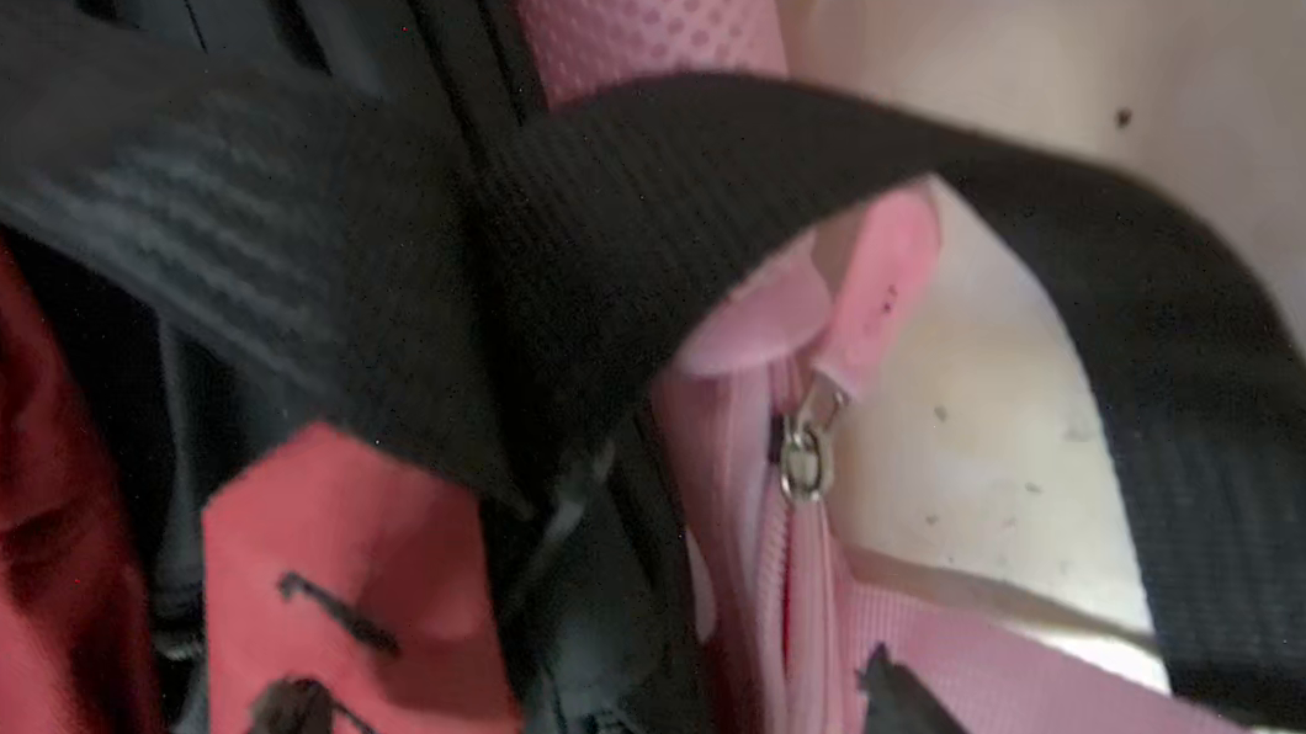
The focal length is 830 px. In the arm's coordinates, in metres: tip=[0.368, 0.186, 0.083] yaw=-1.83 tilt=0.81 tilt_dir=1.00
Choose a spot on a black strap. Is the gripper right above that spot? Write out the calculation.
Black strap: at (1251, 517)
Spot straight below the gripper: (916, 500)
Offset right in the image ~ 0.043 m
Offset up in the image ~ 0.016 m, after correcting for the viewing angle (in raw pixels, the point is below the landing spot)
Image right, in the arm's axes = (cos(yaw), sin(yaw)) = (cos(-1.83), sin(-1.83)) = (-0.256, -0.967)
Image up, in the arm's axes = (-sin(yaw), cos(yaw)) = (0.967, -0.256)
Move = offset right * image right + offset up * image up = 0.043 * (-0.256, -0.967) + 0.016 * (0.967, -0.256) = (0.004, -0.046) m
New position = tip + move = (0.368, 0.186) + (0.004, -0.046) = (0.372, 0.140) m
Distance to move = sqrt(0.004**2 + (-0.046)**2) = 0.046 m
Lined up (within 0.02 m)? 0.046 >= 0.02, so no
